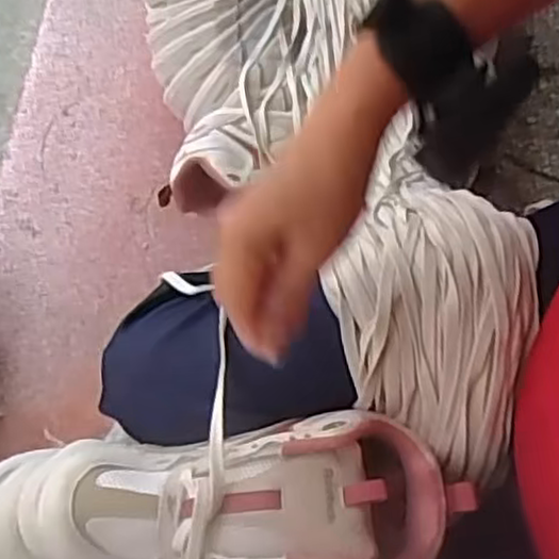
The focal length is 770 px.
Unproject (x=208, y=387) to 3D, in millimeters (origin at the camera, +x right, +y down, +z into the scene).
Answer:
(-43, 65, 466)

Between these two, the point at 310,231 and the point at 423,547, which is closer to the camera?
the point at 310,231

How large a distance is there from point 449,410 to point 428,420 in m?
0.014

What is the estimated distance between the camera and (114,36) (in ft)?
3.610

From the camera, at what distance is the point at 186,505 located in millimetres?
430

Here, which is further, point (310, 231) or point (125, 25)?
point (125, 25)

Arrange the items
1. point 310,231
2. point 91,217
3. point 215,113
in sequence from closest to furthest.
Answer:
point 310,231 → point 215,113 → point 91,217

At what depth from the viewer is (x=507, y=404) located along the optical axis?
44.4 centimetres

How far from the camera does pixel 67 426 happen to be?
3.036 feet

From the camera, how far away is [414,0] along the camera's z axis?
0.335 meters

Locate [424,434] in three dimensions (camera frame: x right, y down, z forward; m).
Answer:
(0.088, 0.094, 0.461)

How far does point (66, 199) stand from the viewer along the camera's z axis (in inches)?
40.18

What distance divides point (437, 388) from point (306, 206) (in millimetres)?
157

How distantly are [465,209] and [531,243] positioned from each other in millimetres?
46

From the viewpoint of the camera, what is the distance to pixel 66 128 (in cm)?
105.9

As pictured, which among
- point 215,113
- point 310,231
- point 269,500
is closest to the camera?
point 310,231

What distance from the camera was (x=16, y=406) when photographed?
94.6cm

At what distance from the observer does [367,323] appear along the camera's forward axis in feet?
1.487

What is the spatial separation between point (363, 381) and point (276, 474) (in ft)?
0.251

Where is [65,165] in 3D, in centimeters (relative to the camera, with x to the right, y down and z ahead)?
(-28.7, -15.3, 103.9)

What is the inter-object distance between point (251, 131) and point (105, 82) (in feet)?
0.995

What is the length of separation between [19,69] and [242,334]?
893 millimetres

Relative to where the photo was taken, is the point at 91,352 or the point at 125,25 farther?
the point at 125,25
